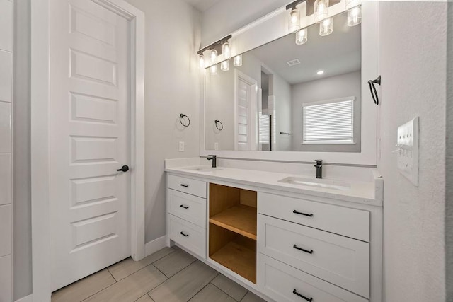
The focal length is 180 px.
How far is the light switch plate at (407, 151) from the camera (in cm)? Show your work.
Endpoints: (416, 116), (416, 186)
Real span: about 14.2 cm
Span in pixels = 186 - 116 = 70 px
Depth = focal length * real span / span in pixels = 180 * 14.2 / 70 = 36.5 cm
